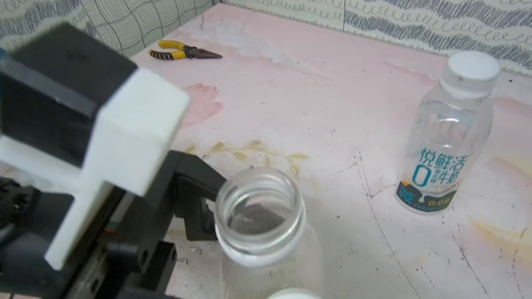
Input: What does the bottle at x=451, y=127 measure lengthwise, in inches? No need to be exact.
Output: ~6 in.
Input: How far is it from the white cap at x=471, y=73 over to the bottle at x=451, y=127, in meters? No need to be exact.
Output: ~0.04 m.
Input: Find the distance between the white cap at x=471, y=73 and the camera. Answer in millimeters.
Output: ~219 mm.
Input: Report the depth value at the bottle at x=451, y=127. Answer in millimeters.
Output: ~244 mm.
